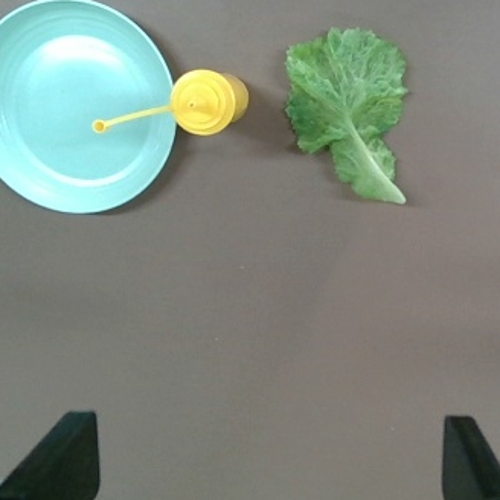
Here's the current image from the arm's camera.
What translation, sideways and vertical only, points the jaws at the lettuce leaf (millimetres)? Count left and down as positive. [-44, -144]
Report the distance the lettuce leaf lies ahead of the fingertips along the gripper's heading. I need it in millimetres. 401
